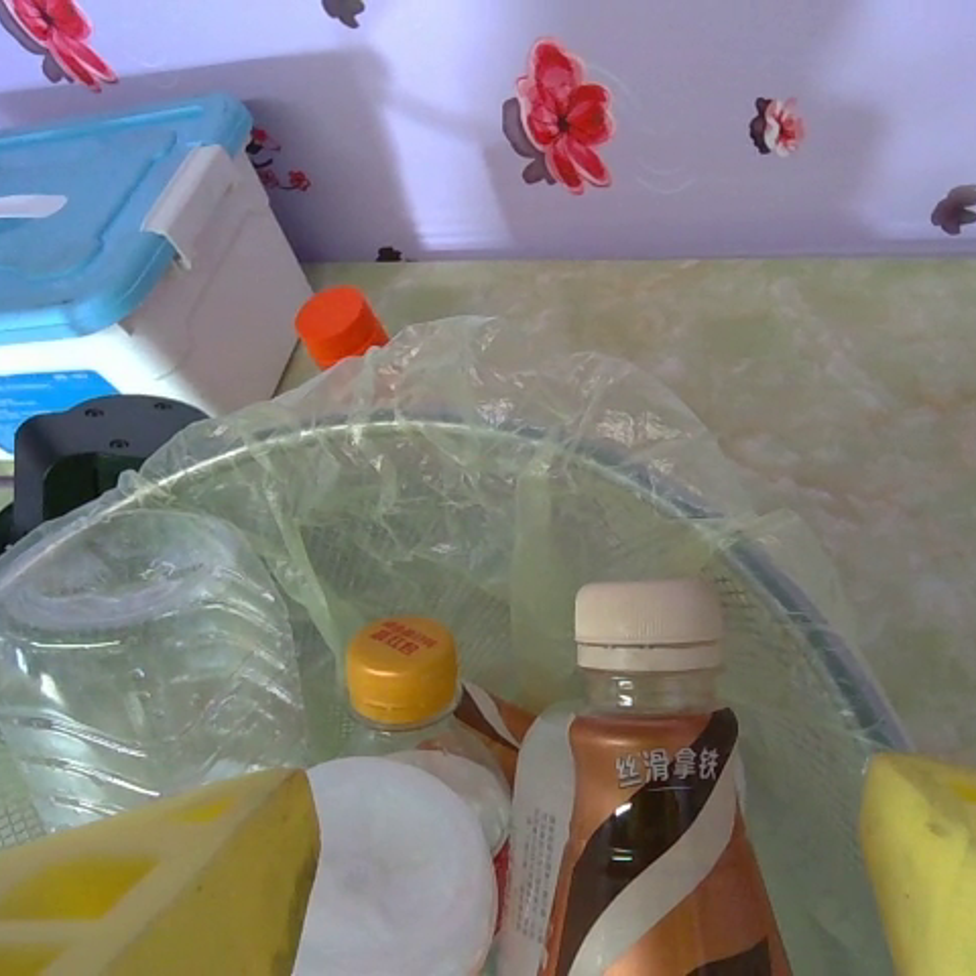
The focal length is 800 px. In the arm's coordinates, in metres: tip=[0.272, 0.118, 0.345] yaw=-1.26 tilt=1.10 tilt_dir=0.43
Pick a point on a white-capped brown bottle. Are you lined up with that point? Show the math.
White-capped brown bottle: at (637, 875)
Spot straight below the gripper: (678, 910)
Offset right in the image ≈ -0.007 m
Offset up in the image ≈ 0.007 m
Image right, in the arm's axes = (cos(yaw), sin(yaw)) = (cos(-1.26), sin(-1.26)) = (0.306, -0.952)
Image up, in the arm's axes = (-sin(yaw), cos(yaw)) = (0.952, 0.306)
Move = offset right * image right + offset up * image up = -0.007 * (0.306, -0.952) + 0.007 * (0.952, 0.306) = (0.005, 0.009) m
New position = tip + move = (0.272, 0.118) + (0.005, 0.009) = (0.277, 0.127) m
Distance to move = sqrt(0.005^2 + 0.009^2) = 0.010 m
Lined up (within 0.02 m)? 0.010 < 0.02, so yes
